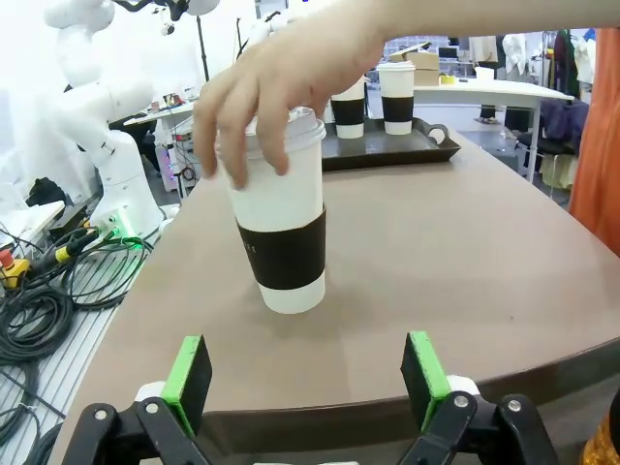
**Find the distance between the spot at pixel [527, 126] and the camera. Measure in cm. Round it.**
359

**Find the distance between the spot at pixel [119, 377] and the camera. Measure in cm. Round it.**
26

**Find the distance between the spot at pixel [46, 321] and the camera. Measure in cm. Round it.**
52

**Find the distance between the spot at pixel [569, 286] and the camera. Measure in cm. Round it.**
29

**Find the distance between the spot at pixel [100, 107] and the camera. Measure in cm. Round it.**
62

